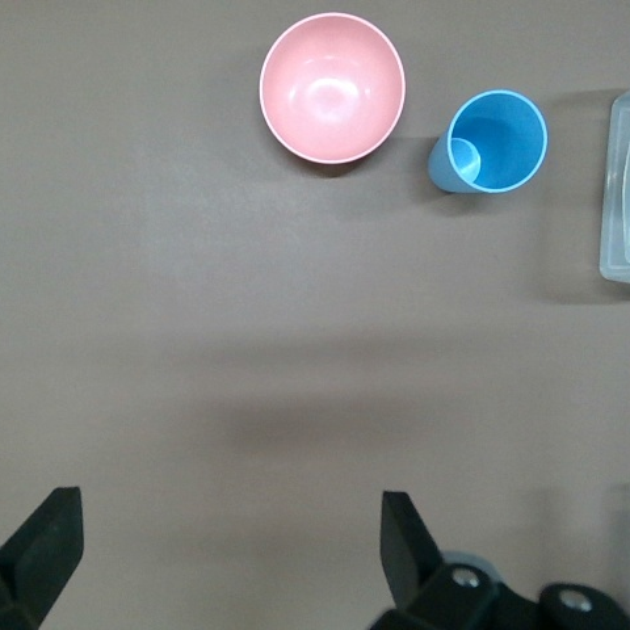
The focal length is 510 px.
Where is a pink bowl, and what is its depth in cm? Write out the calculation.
Location: (332, 88)
Opposite edges: (259, 89), (404, 89)
Span in the image = 404 - 259 = 145 px
Physical span ≈ 13.7 cm
Depth = focal length × physical span / span in the image = 510 × 13.7 / 145 = 48.2 cm
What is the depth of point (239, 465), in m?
0.567
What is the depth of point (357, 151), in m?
0.491
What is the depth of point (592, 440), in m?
0.556
